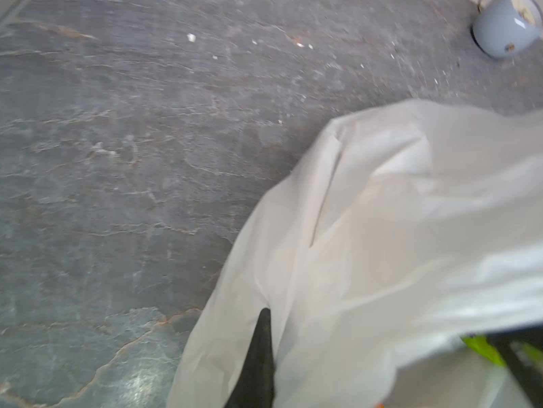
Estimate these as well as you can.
the surface at column 158, row 264 camera distance = 0.189 m.
camera depth of the surface at column 397, row 78 = 0.300 m.
camera-to-surface at column 11, row 29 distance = 0.212 m.
